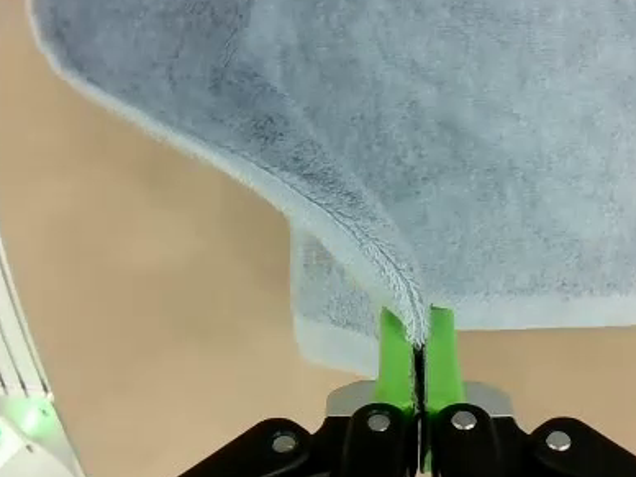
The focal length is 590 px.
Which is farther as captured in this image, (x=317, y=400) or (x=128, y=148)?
(x=317, y=400)

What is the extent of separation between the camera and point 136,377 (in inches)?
12.73

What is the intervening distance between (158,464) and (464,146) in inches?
10.43

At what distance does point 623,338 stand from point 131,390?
0.883 feet

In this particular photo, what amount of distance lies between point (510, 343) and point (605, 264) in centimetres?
6.0

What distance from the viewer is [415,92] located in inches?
9.47

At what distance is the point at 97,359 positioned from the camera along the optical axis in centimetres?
32.4

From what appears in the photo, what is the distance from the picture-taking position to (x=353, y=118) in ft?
0.82

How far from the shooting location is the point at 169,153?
0.888ft

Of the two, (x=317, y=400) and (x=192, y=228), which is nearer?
(x=192, y=228)

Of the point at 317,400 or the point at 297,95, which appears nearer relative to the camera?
the point at 297,95

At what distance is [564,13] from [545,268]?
0.12 metres

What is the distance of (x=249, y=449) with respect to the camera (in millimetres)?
101

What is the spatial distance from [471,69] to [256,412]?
209 mm

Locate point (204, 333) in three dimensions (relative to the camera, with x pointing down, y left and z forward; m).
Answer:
(0.049, 0.060, 0.303)

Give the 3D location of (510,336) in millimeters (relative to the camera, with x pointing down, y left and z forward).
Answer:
(49, -92, 275)

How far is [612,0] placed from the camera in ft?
0.69

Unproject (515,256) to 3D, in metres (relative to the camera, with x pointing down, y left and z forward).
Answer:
(0.009, -0.089, 0.260)

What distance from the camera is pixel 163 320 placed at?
1.000 ft

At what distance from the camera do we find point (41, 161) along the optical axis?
28.4cm

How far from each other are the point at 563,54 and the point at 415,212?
0.09m

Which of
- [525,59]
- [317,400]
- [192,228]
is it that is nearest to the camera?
[525,59]

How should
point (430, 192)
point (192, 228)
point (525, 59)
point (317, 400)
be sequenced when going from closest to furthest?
point (525, 59)
point (430, 192)
point (192, 228)
point (317, 400)
